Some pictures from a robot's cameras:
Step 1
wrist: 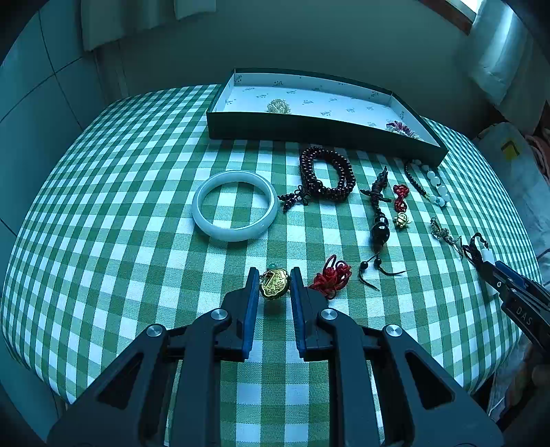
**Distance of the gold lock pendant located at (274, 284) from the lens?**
11.9 cm

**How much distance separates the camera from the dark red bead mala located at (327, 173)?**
20.3 cm

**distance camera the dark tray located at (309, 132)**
21.5 cm

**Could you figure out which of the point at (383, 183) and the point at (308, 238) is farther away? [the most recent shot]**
the point at (383, 183)

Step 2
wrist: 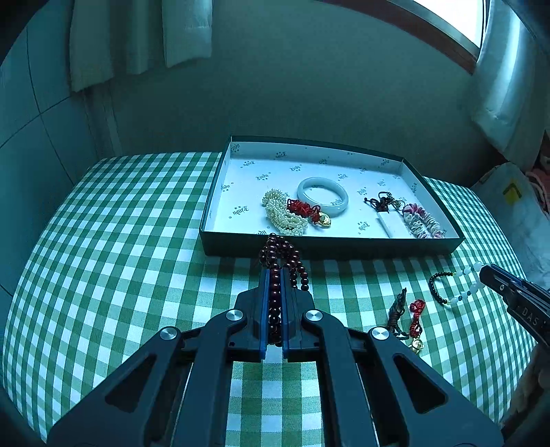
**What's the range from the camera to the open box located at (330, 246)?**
18.8 cm

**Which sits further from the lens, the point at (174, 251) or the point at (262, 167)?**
the point at (262, 167)

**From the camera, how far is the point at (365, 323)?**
16.0 cm

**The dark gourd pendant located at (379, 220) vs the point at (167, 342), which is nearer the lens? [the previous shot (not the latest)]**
the point at (167, 342)

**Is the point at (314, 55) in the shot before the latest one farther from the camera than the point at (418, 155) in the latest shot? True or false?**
false

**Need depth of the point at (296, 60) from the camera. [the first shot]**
47.7 cm

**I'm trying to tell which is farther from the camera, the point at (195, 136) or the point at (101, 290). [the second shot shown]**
the point at (195, 136)

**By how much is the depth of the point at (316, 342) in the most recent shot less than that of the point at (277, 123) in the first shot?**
13.9 cm

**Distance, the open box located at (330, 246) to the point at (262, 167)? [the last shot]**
17.5 cm

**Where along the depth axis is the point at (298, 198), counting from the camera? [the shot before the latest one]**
17.9 cm

